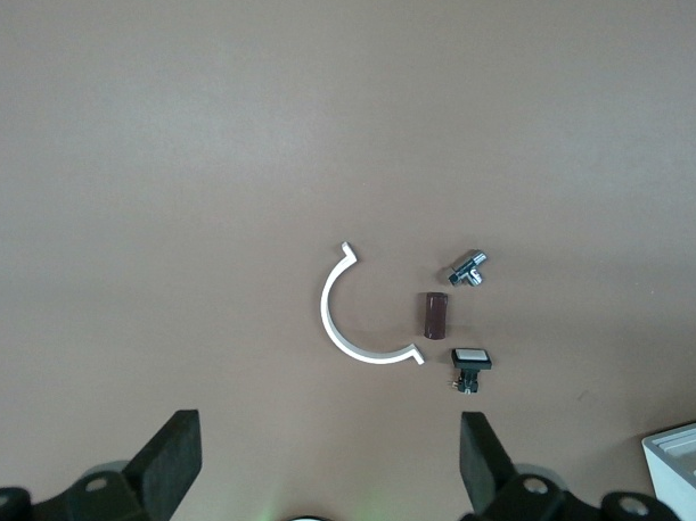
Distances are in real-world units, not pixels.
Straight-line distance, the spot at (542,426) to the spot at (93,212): 717 mm.
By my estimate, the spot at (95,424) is 680 mm from the camera.
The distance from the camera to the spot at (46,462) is 695 mm.
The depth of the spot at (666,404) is 624 mm.
